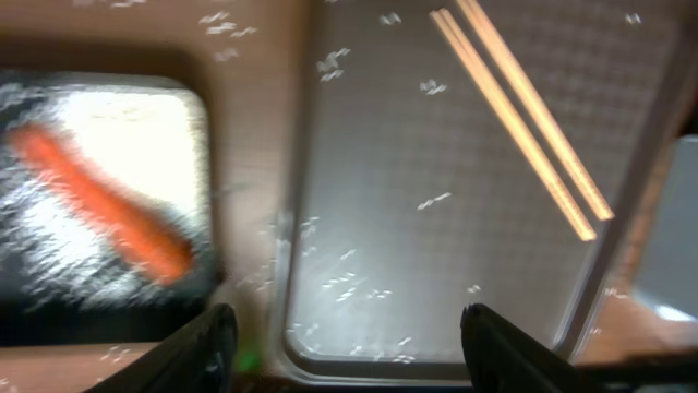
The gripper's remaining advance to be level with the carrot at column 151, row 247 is 137 mm.
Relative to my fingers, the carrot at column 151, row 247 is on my left.
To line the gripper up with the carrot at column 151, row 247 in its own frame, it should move 141 mm to the left and 69 mm down.
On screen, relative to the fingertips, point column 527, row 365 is lower.
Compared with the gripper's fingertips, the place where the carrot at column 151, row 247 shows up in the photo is higher.
